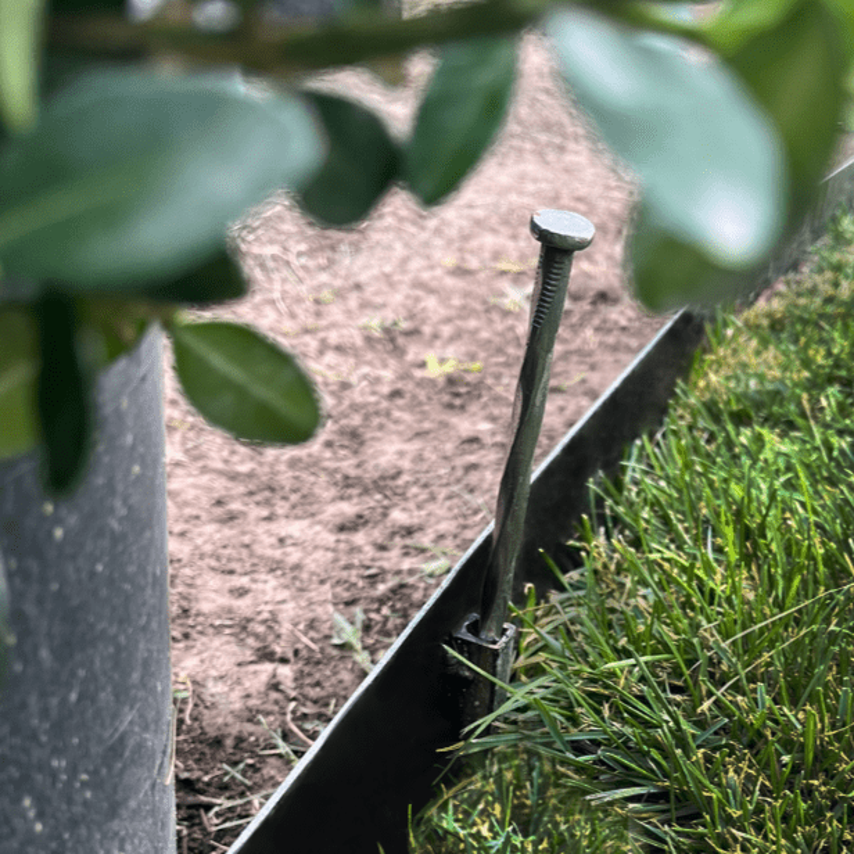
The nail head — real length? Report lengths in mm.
Around 19 mm, longest side.

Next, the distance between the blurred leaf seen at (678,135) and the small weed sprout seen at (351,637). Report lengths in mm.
approx 378 mm

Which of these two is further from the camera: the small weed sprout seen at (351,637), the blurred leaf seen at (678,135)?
The small weed sprout lies farther out.

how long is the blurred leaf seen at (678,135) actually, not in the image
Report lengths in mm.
It's about 43 mm long.

